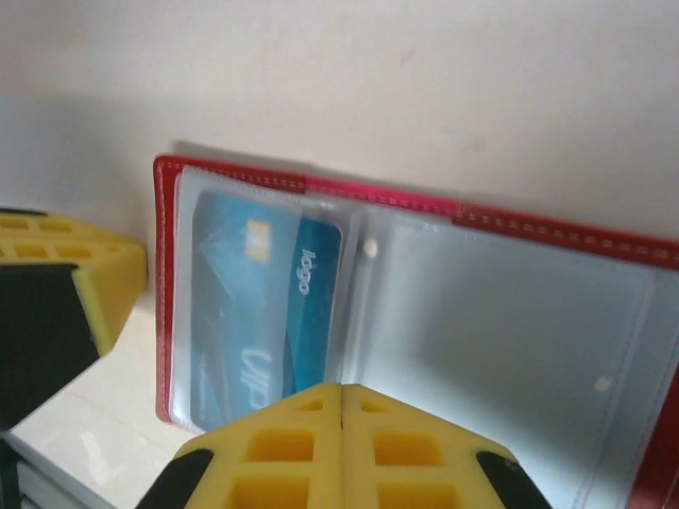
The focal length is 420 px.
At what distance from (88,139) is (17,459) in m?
0.231

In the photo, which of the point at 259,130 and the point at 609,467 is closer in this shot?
the point at 609,467

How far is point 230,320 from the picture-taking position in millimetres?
141

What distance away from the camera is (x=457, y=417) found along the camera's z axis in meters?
0.110

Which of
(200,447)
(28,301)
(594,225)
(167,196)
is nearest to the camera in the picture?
(200,447)

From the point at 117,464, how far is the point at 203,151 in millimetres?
167

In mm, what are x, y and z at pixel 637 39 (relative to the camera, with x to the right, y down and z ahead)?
(58, -42, 81)

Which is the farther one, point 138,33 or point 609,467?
point 138,33

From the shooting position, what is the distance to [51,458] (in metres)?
0.241

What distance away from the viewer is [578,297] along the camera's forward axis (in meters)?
0.092

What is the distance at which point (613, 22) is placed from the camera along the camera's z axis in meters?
0.082

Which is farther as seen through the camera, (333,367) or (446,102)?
(333,367)

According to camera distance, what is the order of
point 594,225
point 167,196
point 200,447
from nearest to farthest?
1. point 200,447
2. point 594,225
3. point 167,196

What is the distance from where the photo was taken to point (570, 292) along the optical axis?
93mm

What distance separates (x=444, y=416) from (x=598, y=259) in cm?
5.5

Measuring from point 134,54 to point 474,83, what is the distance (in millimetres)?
122

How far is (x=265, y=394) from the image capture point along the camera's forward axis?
0.138 m

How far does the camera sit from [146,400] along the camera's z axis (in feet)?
0.600

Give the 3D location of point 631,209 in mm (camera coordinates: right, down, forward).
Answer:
(61, -9, 86)

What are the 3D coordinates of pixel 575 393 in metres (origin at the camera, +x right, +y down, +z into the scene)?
(0.054, 0.032, 0.096)

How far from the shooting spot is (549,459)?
0.101 metres

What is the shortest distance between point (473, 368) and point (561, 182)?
0.050 metres

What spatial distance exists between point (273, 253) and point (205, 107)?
0.055 metres
